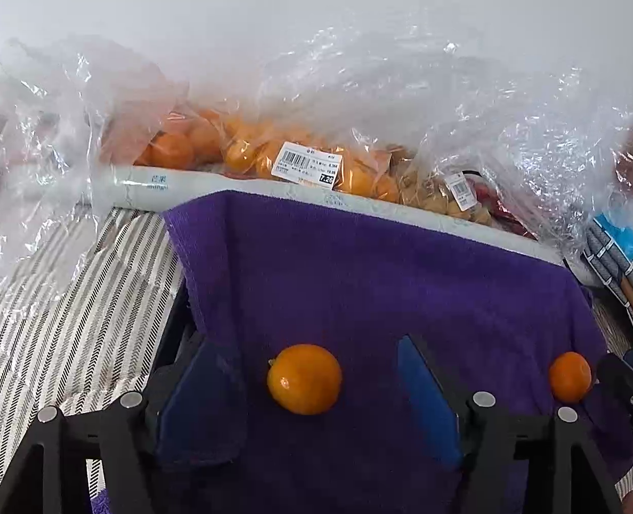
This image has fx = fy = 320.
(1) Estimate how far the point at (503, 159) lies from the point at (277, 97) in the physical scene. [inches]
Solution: 9.8
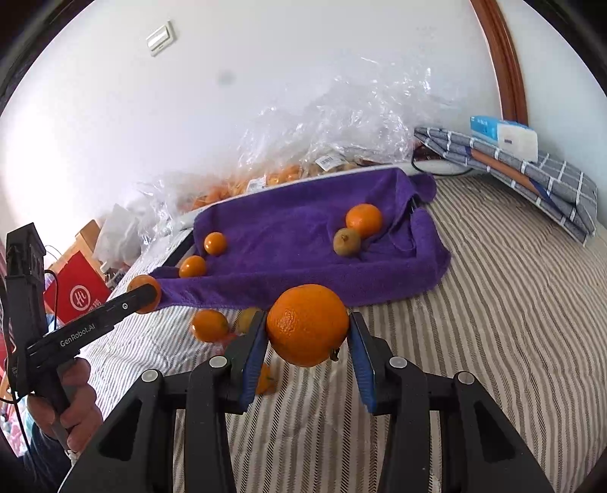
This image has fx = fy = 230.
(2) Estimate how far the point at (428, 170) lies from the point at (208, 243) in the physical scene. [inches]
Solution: 13.5
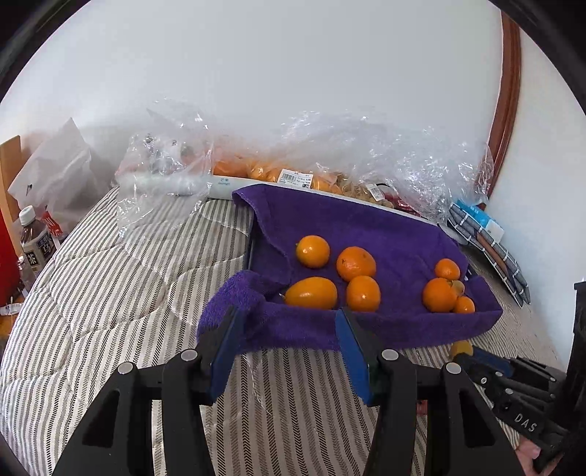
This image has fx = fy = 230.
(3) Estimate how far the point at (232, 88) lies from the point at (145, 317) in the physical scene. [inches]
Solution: 16.3
